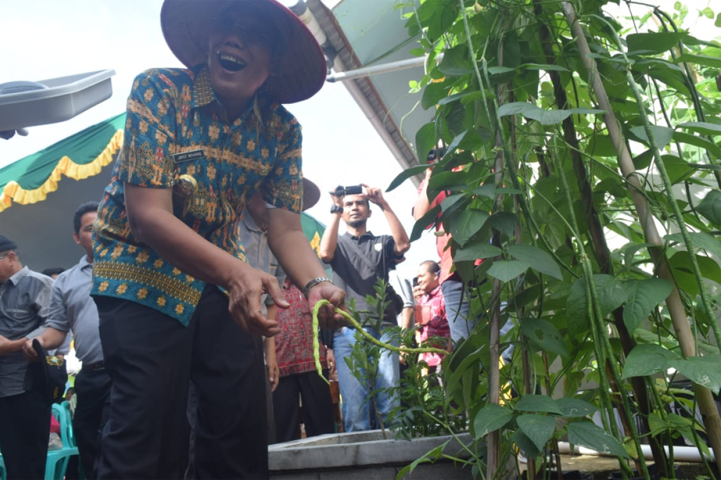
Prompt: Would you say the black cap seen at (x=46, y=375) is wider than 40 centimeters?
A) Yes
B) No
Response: B)

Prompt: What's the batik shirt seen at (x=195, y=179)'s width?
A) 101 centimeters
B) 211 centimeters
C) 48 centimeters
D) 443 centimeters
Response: C)

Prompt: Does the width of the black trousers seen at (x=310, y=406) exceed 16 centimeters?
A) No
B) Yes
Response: B)

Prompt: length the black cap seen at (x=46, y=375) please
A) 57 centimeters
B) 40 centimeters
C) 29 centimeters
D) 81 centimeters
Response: C)

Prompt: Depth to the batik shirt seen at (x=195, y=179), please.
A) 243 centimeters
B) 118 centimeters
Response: A)

